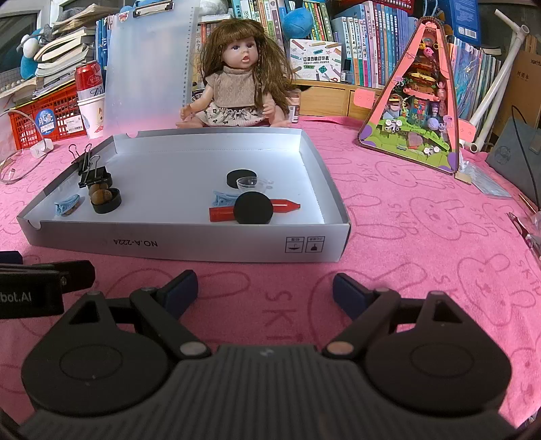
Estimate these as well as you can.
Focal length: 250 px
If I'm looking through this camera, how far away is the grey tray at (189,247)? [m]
Approximately 0.169 m.
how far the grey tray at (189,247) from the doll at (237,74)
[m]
About 0.389 m, straight-line.
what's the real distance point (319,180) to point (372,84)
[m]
About 0.434 m apart.
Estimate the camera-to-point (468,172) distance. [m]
Around 0.356 m.
